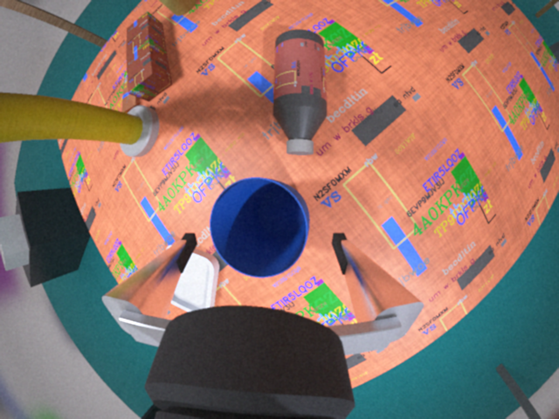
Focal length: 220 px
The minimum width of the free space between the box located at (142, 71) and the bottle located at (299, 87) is 180 mm.
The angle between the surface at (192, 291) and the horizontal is 0°.
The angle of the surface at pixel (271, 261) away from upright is 2°.
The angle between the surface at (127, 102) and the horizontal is 1°.
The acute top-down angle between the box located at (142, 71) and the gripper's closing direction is 70°.
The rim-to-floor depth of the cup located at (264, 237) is 107 mm.
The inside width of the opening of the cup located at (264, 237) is 80 mm.
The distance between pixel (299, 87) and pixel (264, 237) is 176 mm.
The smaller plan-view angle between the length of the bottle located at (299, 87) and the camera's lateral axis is 89°.
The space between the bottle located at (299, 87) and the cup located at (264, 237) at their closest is 34 mm.
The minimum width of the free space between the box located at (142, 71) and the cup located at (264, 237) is 236 mm.
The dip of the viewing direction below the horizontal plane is 77°.
